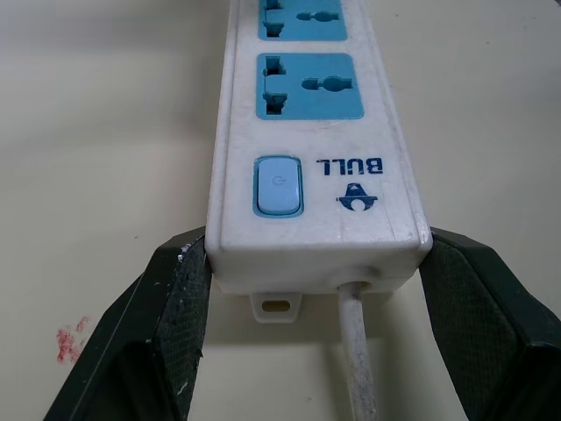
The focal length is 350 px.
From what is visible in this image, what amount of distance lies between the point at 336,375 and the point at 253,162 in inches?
2.53

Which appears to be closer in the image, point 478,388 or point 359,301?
point 478,388

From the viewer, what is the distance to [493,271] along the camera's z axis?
6.8 cm

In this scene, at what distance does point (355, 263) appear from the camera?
85 millimetres

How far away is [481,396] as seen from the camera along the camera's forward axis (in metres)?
0.066

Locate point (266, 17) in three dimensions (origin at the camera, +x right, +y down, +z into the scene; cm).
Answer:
(-0.5, -7.2, 12.6)

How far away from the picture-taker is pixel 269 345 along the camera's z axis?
10.2 centimetres

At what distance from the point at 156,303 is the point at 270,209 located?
0.034m

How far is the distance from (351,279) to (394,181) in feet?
0.092

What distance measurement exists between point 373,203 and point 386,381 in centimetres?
5.1

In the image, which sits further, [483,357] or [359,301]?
[359,301]

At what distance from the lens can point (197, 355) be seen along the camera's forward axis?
80mm

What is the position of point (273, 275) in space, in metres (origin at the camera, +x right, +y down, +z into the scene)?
(-0.002, 0.016, 0.088)

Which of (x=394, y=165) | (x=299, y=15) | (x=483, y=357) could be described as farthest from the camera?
(x=299, y=15)

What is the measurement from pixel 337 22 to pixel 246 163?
0.241 ft

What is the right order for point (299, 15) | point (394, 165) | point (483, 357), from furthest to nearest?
point (299, 15) > point (394, 165) > point (483, 357)

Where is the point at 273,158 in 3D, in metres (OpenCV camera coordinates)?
(-0.002, -0.014, 0.091)

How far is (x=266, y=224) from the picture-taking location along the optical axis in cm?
8.1

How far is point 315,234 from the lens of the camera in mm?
80

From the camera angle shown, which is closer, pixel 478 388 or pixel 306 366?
pixel 478 388

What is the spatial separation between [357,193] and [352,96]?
35mm

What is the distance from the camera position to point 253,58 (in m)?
0.114

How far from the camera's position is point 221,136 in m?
0.097
